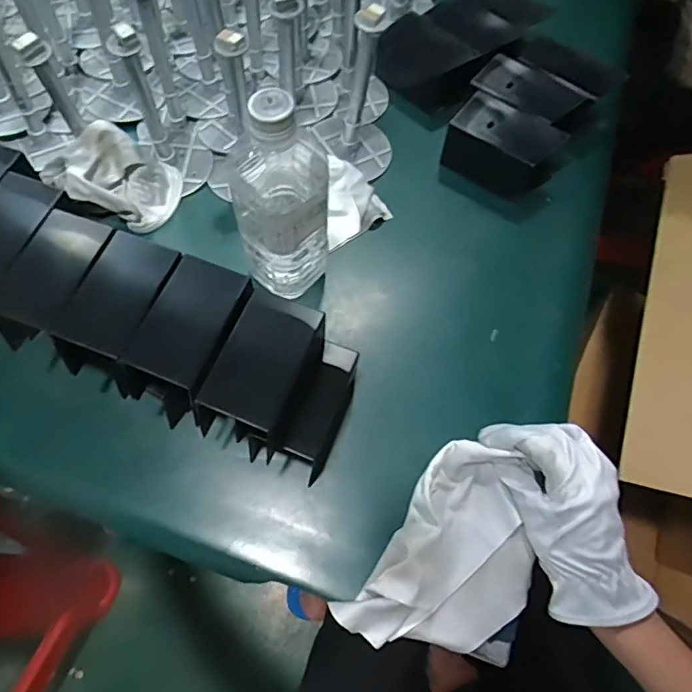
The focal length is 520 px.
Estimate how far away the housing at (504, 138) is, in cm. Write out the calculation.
Endpoints: (449, 121), (558, 167)
Real span ≈ 11.9 cm
Span in the image = √((558 − 449)² + (167 − 121)²) = 118 px
Depth = focal length × real span ÷ span in the image = 520 × 11.9 ÷ 118 = 52.4 cm
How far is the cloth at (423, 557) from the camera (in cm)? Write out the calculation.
Endpoints: (452, 441), (452, 652)
Real span ≈ 15.9 cm
Span in the image = 652 − 441 = 211 px
Depth = focal length × real span ÷ span in the image = 520 × 15.9 ÷ 211 = 39.2 cm
